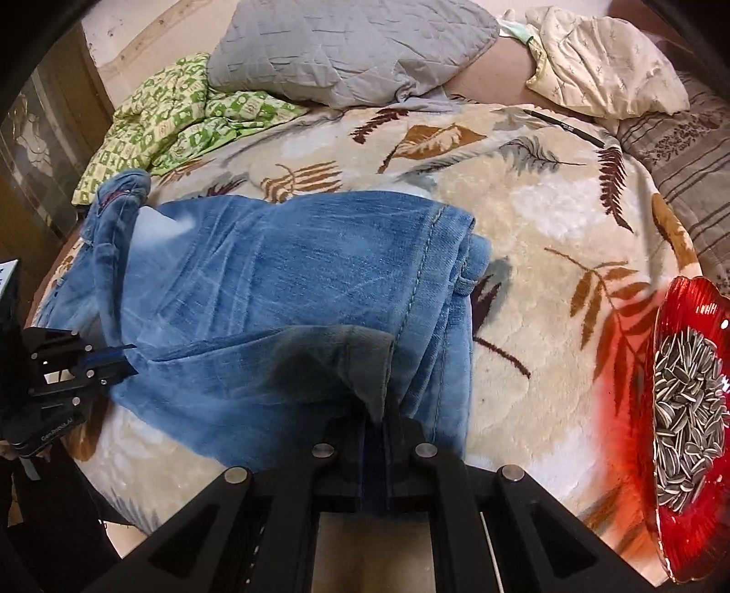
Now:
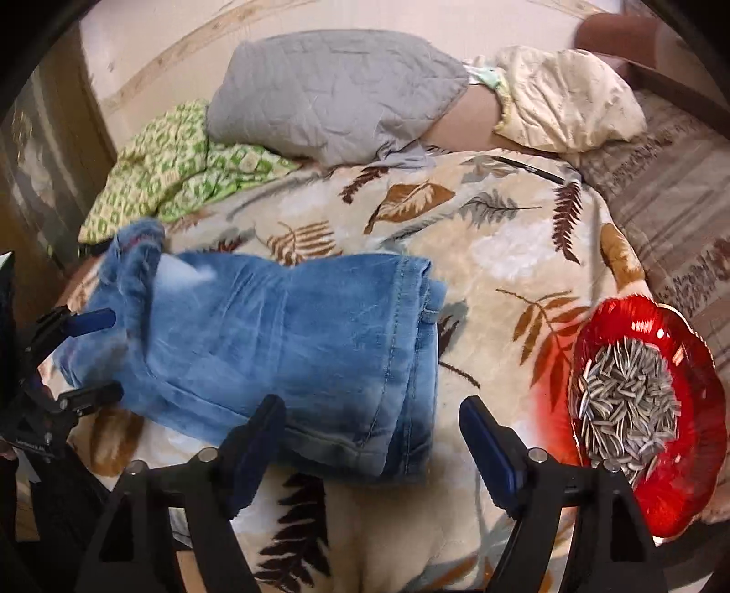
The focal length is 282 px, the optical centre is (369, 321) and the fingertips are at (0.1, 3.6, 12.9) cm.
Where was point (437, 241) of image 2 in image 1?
[474, 181]
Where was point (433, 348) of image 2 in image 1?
[466, 329]
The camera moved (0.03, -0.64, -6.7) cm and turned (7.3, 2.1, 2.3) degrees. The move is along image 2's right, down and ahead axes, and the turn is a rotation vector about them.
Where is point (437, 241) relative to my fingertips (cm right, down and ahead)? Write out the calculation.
In image 1: (474, 181)
Lens distortion: too large to triangulate
Estimated depth ≈ 26.6 cm
Right of the camera ≈ 6.8 cm
Down from the camera ≈ -7.9 cm
From the fingertips = (right, down, depth) − fingertips = (6.8, -7.9, 26.6) − (0.1, 3.6, 12.9) = (6.7, -11.5, 13.7) cm
Is that point where the fingertips would close? no
